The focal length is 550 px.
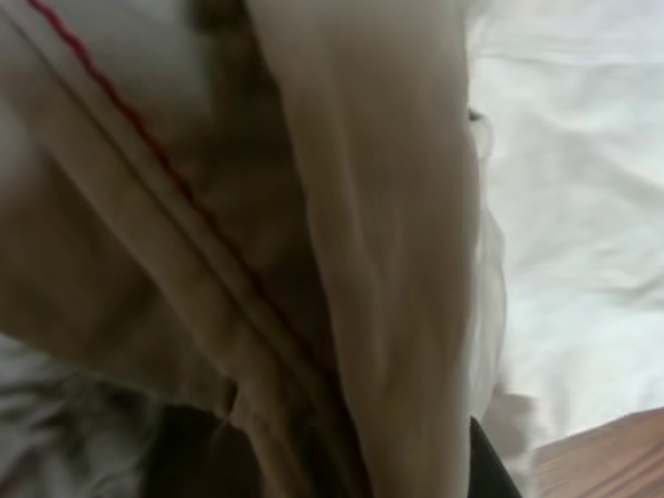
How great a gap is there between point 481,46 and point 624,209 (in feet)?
0.383

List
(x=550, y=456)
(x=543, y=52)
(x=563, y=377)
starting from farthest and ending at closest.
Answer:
(x=550, y=456) → (x=563, y=377) → (x=543, y=52)

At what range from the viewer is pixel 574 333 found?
0.918 feet

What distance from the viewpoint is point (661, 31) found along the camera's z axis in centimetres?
26.6

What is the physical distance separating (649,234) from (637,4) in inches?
4.82

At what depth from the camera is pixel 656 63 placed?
0.268 metres

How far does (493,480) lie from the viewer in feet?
0.219

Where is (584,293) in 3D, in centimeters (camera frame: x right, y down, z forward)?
(13.5, 2.4, 27.7)

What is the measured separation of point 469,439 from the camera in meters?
0.079

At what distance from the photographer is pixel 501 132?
0.264m

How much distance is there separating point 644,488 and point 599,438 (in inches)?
2.14

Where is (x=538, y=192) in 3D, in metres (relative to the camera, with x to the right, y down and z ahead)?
(0.106, -0.029, 0.268)

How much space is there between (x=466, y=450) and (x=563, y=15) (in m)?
0.250

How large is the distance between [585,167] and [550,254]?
0.050m

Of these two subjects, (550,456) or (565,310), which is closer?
(565,310)

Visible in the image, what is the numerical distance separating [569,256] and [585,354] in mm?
57

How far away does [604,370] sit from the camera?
28.7cm

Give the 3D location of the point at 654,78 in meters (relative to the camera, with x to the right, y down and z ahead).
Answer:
(0.172, -0.092, 0.269)

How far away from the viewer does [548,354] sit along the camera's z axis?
279 millimetres

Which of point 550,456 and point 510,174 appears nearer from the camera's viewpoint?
point 510,174

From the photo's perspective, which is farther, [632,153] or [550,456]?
[550,456]

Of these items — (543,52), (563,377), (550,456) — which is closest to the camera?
(543,52)

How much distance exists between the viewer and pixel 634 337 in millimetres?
284
